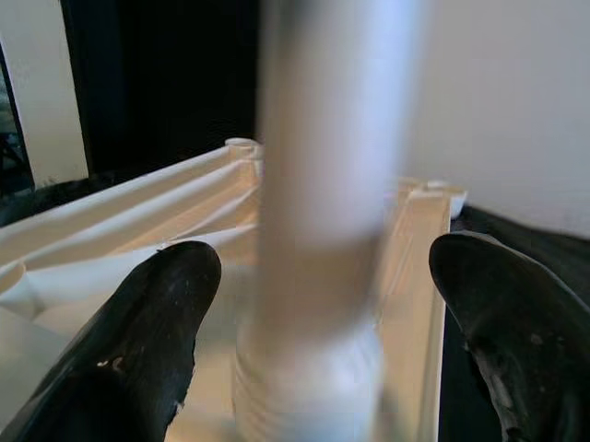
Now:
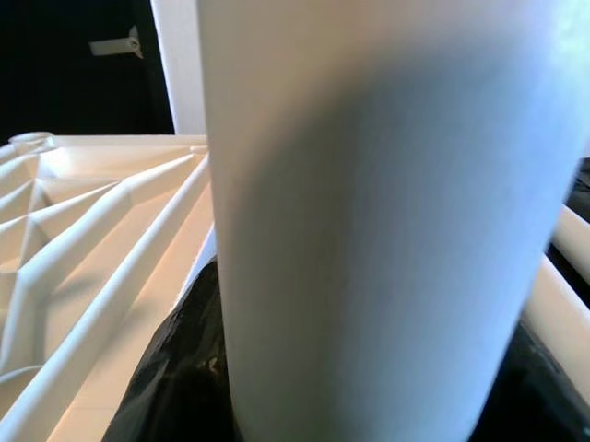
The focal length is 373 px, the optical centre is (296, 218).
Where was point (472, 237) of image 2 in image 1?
out of view
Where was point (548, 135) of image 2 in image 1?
out of view
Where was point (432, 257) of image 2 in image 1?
out of view
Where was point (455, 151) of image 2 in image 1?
out of view
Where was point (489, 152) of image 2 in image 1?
out of view
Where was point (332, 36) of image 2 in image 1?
out of view
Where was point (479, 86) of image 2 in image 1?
out of view
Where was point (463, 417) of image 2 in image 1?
out of view
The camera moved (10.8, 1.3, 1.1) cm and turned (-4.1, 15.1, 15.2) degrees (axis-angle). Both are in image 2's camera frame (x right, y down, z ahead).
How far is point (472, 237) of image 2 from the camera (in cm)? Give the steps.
Same point in image 1: out of view, so can't triangulate
Depth ≈ 5.1 cm
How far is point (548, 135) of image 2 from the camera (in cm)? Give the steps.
Same point in image 1: out of view, so can't triangulate
Depth ≈ 4.8 cm
